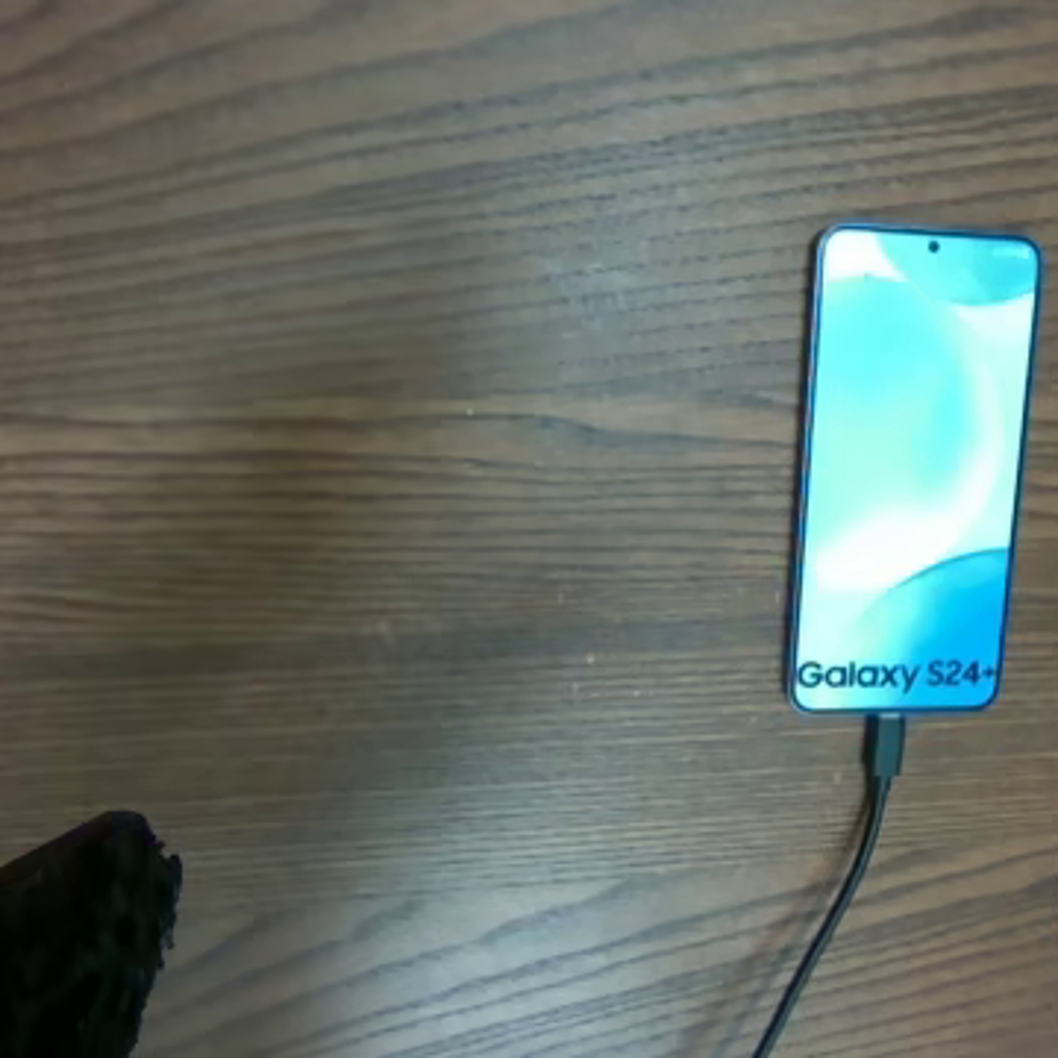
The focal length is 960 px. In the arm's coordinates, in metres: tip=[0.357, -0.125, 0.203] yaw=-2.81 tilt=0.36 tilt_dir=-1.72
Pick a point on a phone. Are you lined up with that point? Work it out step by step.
Phone: at (927, 295)
Spot straight below the gripper: (513, 542)
Offset right in the image ≈ 0.130 m
Offset up in the image ≈ 0.079 m
Image right, in the arm's axes = (cos(yaw), sin(yaw)) = (cos(-2.81), sin(-2.81)) = (-0.946, -0.326)
Image up, in the arm's axes = (-sin(yaw), cos(yaw)) = (0.326, -0.946)
Move = offset right × image right + offset up × image up = 0.130 × (-0.946, -0.326) + 0.079 × (0.326, -0.946) = (-0.097, -0.117) m
Goal = tip + move = (0.357, -0.125) + (-0.097, -0.117) = (0.260, -0.242) m
Distance to move = √((-0.097)² + (-0.117)²) = 0.152 m
Lined up (within 0.02 m)? 0.152 ≥ 0.02, so no
